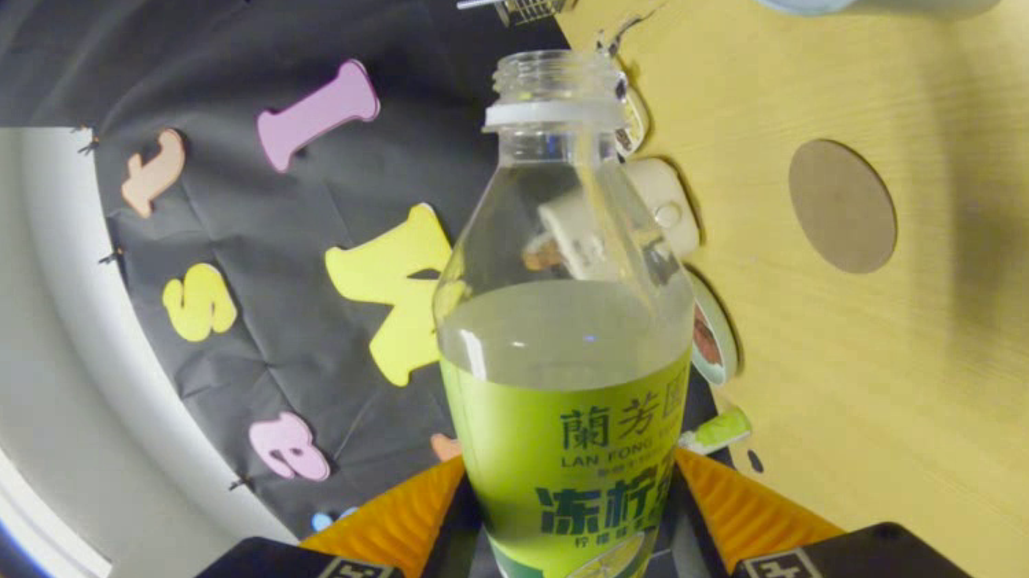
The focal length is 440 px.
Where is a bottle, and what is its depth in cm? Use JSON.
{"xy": [563, 301], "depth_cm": 8.1}
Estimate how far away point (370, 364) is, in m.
0.837
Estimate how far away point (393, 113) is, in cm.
73.1
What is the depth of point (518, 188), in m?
0.087
